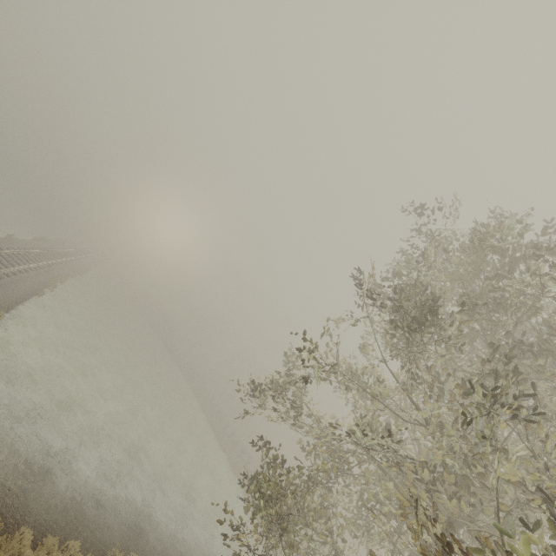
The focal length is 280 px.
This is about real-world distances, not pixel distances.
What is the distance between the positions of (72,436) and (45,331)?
10.8m

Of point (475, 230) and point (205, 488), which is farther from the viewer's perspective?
point (205, 488)

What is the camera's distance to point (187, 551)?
14.0 metres

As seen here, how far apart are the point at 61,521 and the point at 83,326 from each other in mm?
23079

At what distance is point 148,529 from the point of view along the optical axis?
12.9 meters

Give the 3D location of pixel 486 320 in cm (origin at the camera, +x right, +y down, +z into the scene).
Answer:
(549, 111, 731)

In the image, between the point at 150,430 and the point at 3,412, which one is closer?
the point at 3,412

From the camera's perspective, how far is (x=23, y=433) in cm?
1123

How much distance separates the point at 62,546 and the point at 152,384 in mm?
25112

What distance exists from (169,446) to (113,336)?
18004 mm

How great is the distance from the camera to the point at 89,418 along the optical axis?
16.2m

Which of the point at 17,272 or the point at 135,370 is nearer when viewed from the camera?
the point at 17,272

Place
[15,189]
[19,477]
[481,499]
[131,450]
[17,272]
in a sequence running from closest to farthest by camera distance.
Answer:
[481,499]
[19,477]
[131,450]
[17,272]
[15,189]

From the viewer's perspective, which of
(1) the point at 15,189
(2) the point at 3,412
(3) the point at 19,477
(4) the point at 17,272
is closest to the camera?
(3) the point at 19,477

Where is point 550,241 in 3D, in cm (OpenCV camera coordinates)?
(745, -99, 760)

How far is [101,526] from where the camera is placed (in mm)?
10773

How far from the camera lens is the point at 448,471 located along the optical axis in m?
5.92

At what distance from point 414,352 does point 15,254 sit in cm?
3076

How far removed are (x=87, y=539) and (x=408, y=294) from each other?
44.7 feet
